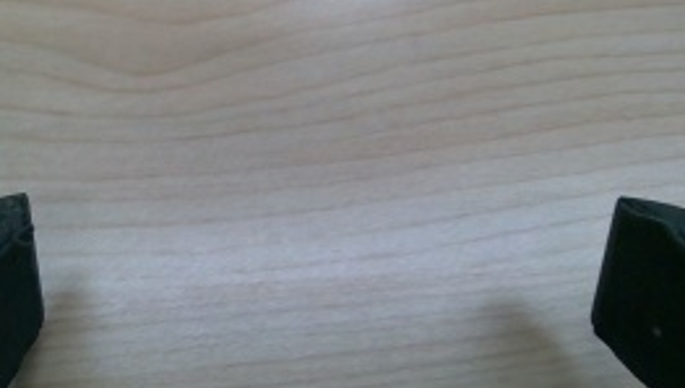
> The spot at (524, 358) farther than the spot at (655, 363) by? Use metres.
0.026 meters, approximately.
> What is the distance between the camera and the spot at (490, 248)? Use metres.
Maybe 0.119 meters.
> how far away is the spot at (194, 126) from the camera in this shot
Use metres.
Depth: 0.117 meters.
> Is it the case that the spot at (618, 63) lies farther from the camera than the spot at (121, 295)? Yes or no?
yes
